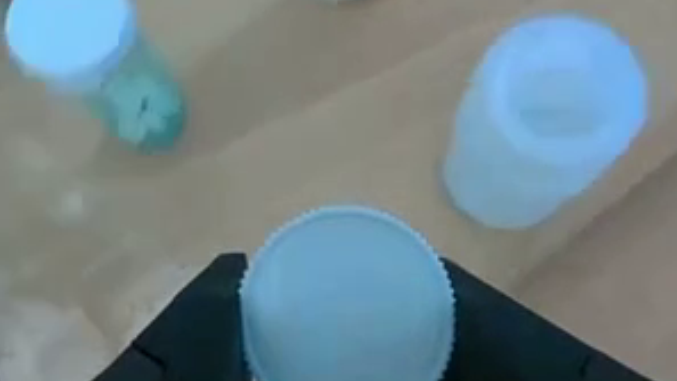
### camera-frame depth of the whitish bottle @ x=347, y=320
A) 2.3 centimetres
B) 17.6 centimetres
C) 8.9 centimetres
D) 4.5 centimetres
C)

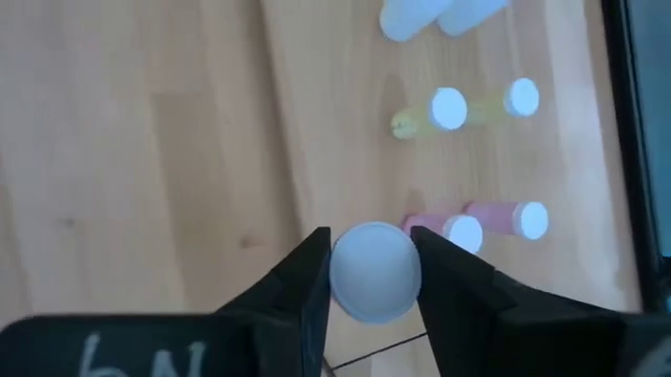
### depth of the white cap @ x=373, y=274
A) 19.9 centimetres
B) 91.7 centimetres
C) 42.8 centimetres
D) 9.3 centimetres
D)

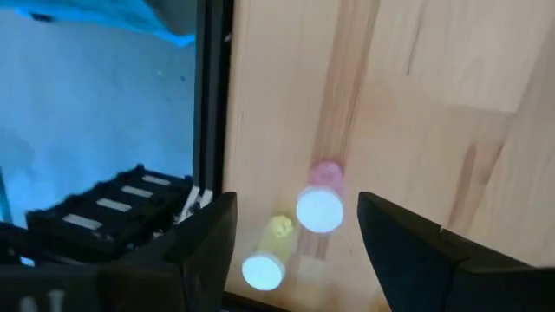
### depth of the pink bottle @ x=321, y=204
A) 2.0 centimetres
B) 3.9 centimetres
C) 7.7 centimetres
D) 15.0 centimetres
D)

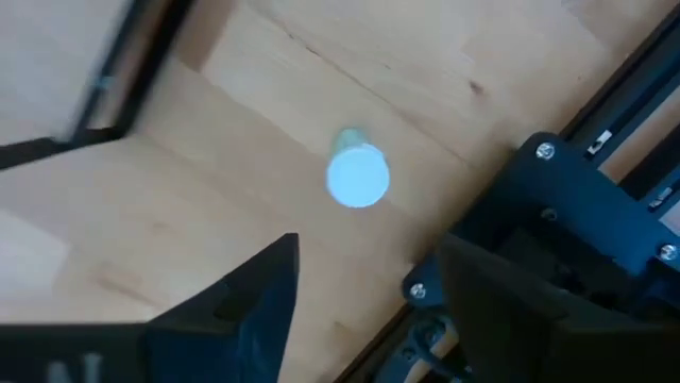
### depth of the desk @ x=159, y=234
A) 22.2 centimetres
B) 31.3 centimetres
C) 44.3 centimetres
A)

